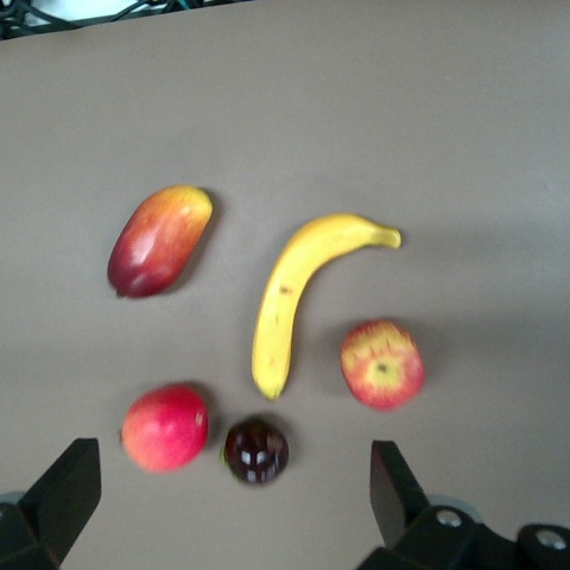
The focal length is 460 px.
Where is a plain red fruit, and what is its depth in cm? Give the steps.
Pixel: (166, 426)
Edges: (124, 449), (207, 408)
Size in the image = √((207 - 124)² + (449 - 408)²) = 93 px
Physical size ≈ 8.2 cm
Distance = focal length × physical size / size in the image = 460 × 8.2 / 93 = 40.6 cm
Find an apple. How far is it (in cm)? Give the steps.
Pixel: (382, 365)
Edges: (362, 325), (402, 404)
Size in the image = √((402 - 362)² + (404 - 325)²) = 89 px
Physical size ≈ 7.3 cm
Distance = focal length × physical size / size in the image = 460 × 7.3 / 89 = 37.7 cm
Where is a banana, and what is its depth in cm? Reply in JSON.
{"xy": [296, 297], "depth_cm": 40.4}
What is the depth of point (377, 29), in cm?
40.7
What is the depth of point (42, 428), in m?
0.49
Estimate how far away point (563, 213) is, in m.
0.40
